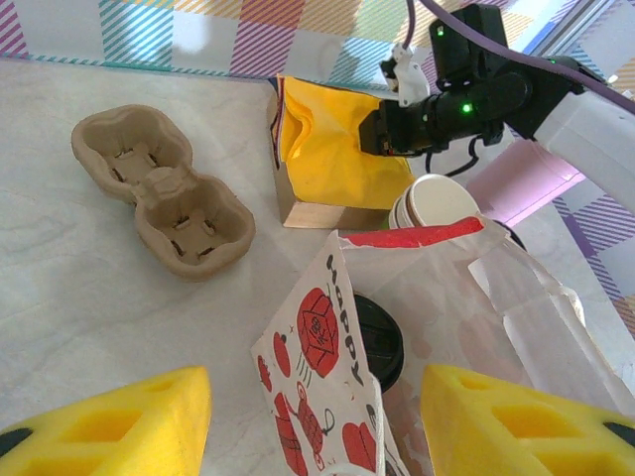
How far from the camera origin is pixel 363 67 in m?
0.690

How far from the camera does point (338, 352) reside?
0.226m

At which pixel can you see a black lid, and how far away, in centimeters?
[382,338], 32.1 centimeters

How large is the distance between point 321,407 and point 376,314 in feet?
0.327

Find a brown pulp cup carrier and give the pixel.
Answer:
(164, 188)

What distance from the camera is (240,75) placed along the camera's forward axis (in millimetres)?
625

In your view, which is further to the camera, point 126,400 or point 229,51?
point 229,51

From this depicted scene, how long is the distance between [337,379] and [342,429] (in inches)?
1.43

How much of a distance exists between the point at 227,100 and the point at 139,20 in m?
0.147

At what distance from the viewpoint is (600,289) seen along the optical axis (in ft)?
2.169

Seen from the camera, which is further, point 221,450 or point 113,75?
point 113,75

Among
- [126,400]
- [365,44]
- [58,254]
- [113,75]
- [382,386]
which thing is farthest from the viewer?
[365,44]

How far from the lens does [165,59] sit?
56.2 cm

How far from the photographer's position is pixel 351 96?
571 millimetres

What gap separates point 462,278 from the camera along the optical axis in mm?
290

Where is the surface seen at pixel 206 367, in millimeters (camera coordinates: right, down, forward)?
(-105, 128, 387)

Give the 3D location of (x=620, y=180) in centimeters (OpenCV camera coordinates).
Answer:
(25.0, -4.7, 31.2)

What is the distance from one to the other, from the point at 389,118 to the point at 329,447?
369 millimetres

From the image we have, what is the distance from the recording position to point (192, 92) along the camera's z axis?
21.81 inches
